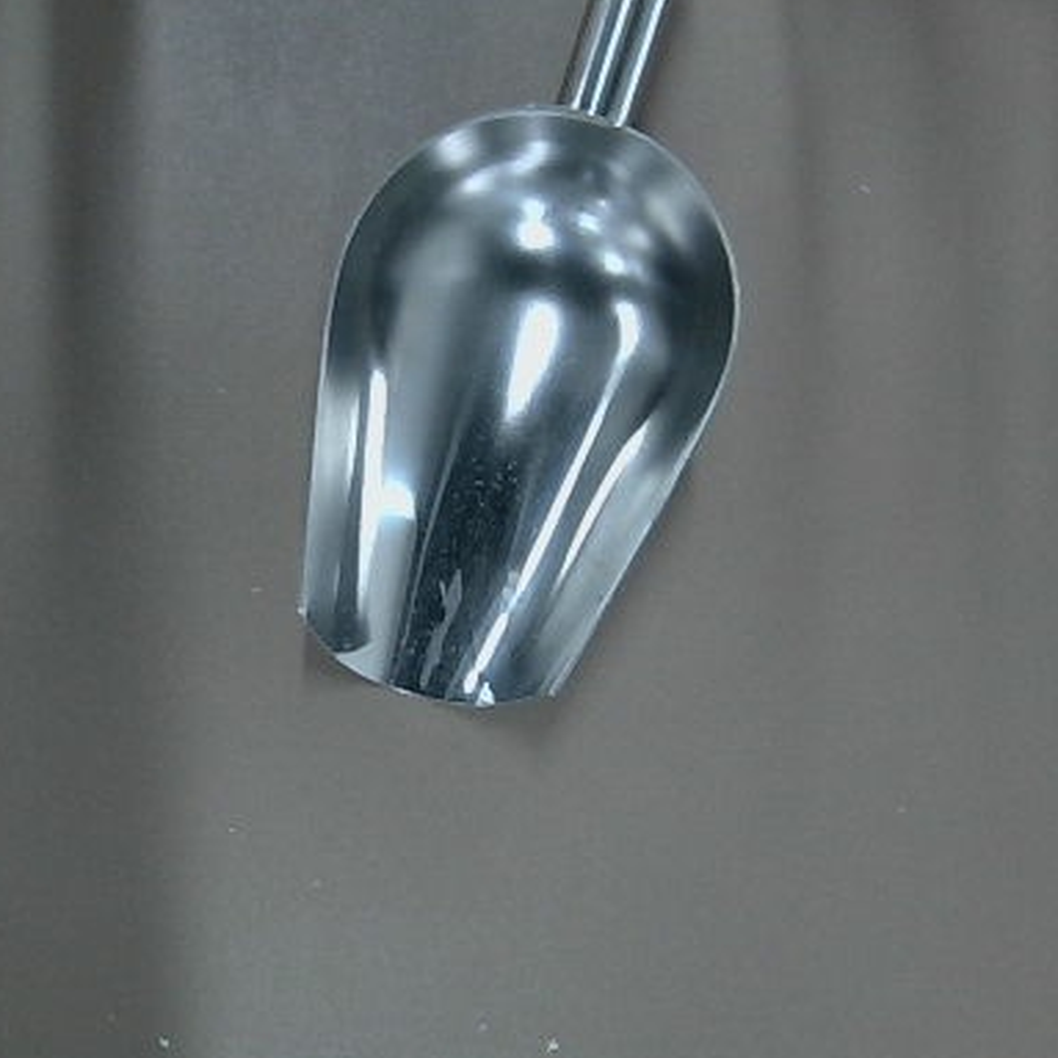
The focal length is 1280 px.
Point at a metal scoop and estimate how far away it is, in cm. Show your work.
Pixel: (531, 330)
Endpoints: (342, 270), (729, 347)
Span in pixels = √((729 − 342)² + (347 − 270)²) = 395 px
True span ≈ 9.5 cm
Distance = focal length × true span ÷ span in pixels = 1280 × 9.5 ÷ 395 = 30.8 cm
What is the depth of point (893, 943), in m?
0.344
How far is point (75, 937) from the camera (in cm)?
33.9
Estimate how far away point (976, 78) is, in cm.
34.7
